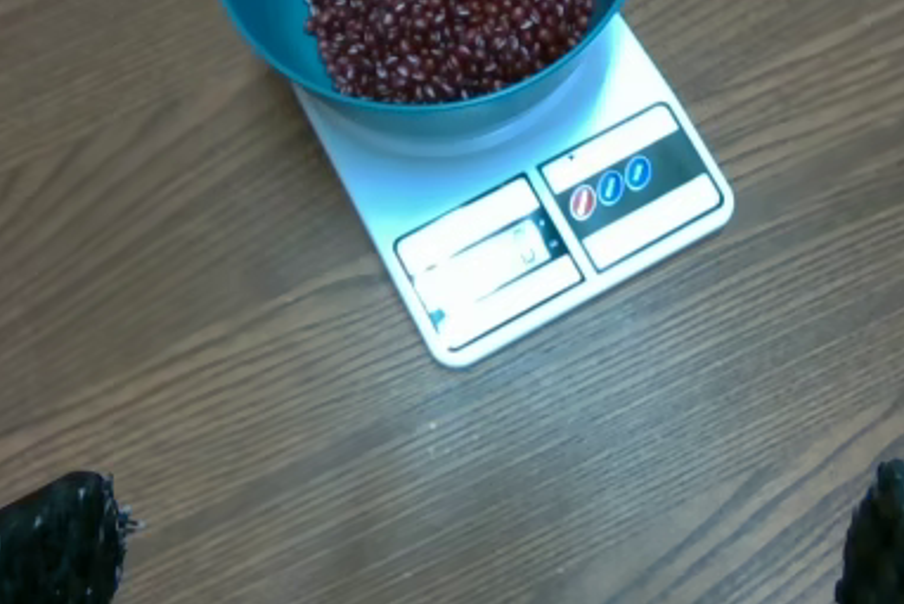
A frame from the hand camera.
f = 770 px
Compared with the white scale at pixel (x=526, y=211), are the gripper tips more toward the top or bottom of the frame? bottom
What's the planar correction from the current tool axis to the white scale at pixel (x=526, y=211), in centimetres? 1.5 right, 6.6 down
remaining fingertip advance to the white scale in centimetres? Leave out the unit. 24.5
